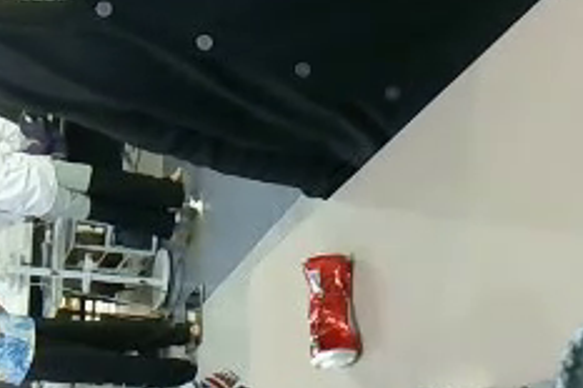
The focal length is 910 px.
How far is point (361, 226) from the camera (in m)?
0.995
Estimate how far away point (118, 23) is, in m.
0.851
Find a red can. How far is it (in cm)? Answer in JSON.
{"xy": [334, 336], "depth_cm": 96.7}
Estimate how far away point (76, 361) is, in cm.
412.7
